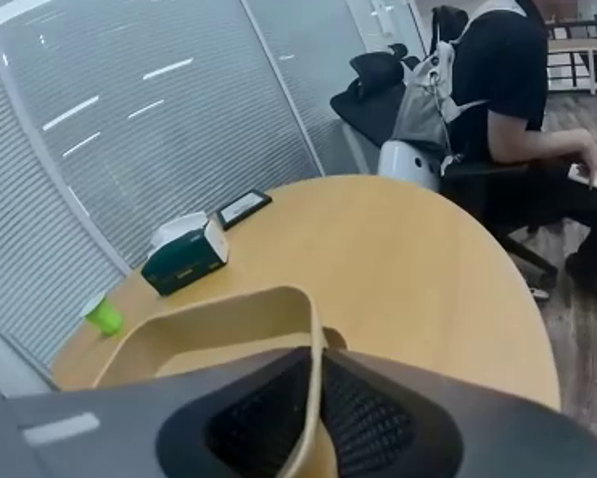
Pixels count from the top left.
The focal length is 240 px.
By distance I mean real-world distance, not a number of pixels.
How far is point [250, 259] away from point [290, 113]?
Answer:
Roughly 1071 mm
Between point [390, 174] and point [507, 153], how far is it?
Answer:
Roughly 345 mm
Tell me which of point [290, 113] and point [507, 153] is more distant from the lens.
Answer:
Point [290, 113]
Report the depth value at point [390, 124].
Answer:
Roughly 850 mm
